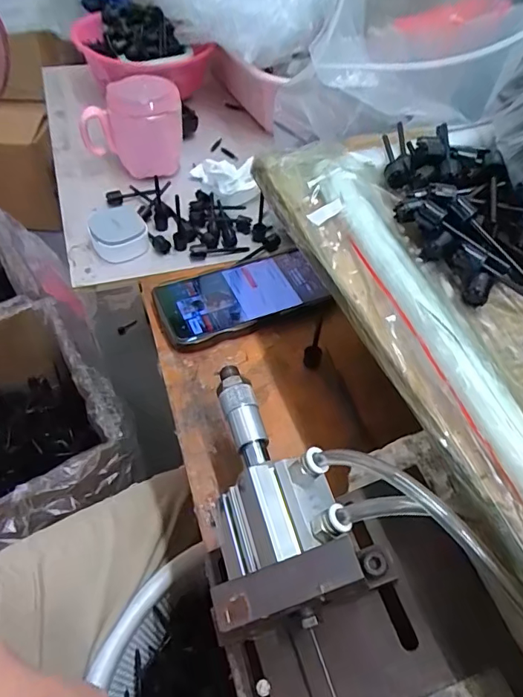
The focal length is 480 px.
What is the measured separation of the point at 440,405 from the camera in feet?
0.775

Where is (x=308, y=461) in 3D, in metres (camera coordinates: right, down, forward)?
(0.025, 0.060, 0.251)

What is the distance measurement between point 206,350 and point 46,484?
33.2 cm

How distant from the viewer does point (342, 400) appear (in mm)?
402

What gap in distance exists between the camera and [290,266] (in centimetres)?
47.8

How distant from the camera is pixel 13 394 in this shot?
860 millimetres

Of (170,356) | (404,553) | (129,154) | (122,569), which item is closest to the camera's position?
(404,553)

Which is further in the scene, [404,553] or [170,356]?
[170,356]

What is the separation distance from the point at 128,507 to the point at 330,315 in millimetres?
292

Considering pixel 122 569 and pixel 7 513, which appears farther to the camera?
pixel 7 513

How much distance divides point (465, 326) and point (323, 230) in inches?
4.45

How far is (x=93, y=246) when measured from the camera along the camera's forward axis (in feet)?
1.564

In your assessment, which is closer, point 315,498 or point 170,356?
point 315,498

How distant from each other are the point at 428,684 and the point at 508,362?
171 millimetres

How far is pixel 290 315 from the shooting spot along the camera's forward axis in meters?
0.445

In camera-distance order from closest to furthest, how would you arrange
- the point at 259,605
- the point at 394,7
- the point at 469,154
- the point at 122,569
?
the point at 259,605 → the point at 469,154 → the point at 122,569 → the point at 394,7

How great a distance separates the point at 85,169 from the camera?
578 millimetres

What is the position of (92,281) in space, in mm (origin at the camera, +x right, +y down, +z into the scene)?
(-169, -67, 476)

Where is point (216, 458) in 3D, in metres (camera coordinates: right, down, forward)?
(-0.034, 0.084, 0.362)

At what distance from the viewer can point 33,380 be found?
2.808 ft

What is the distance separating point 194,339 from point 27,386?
1.882ft

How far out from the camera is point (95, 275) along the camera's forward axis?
476 millimetres

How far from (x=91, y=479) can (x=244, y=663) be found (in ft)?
1.382
